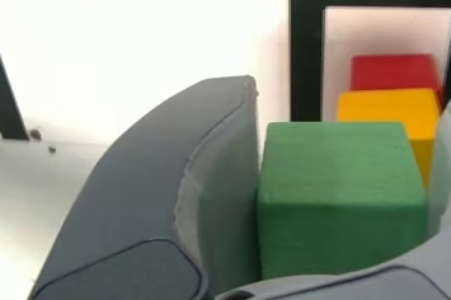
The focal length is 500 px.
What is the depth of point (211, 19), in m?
0.256
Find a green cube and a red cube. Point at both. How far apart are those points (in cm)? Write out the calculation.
Green cube: pixel (356, 214), depth ~ 11.2 cm
Red cube: pixel (399, 71), depth ~ 23.4 cm
Gap in the image plane ~ 6.4 cm
Depth gap = 23.4 - 11.2 = 12.2 cm
Distance = sqrt(gap in the image plane**2 + depth gap**2) = sqrt(6.4**2 + 12.2**2) = 13.8 cm
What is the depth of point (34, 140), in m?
0.320
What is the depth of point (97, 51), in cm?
27.8
